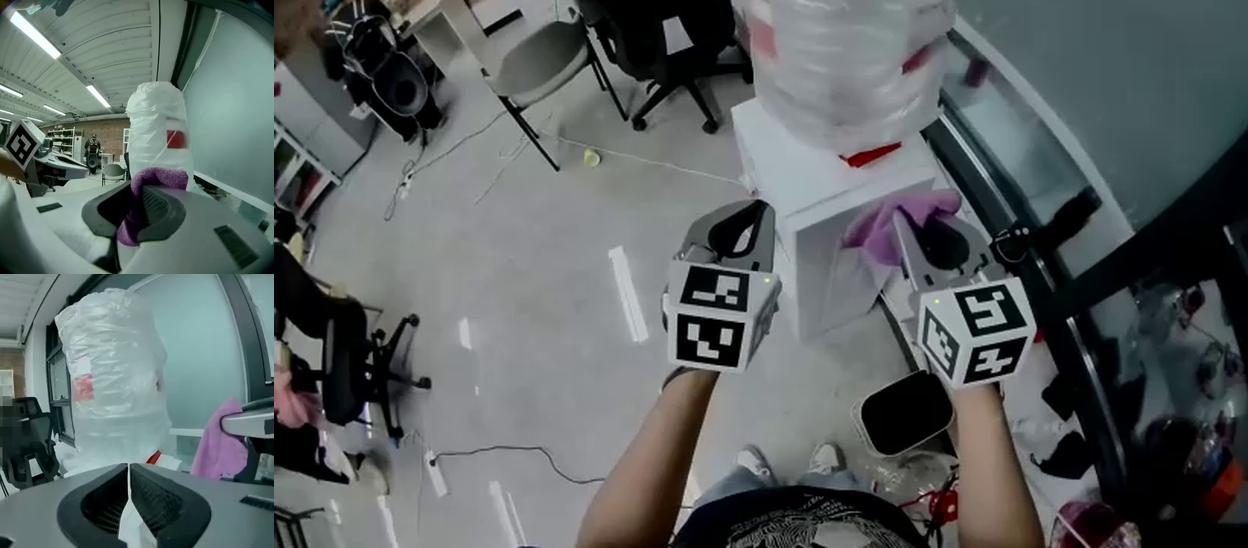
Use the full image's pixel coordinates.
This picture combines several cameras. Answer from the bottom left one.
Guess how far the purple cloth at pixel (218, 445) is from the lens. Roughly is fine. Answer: Its depth is about 16 cm.
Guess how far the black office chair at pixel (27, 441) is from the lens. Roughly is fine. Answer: Its depth is about 80 cm.
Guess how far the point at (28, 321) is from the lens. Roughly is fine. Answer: Its depth is about 158 cm.
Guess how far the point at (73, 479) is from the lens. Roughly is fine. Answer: Its depth is about 8 cm.
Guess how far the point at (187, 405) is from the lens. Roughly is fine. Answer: Its depth is about 77 cm.
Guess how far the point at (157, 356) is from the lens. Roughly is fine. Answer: Its depth is about 28 cm.
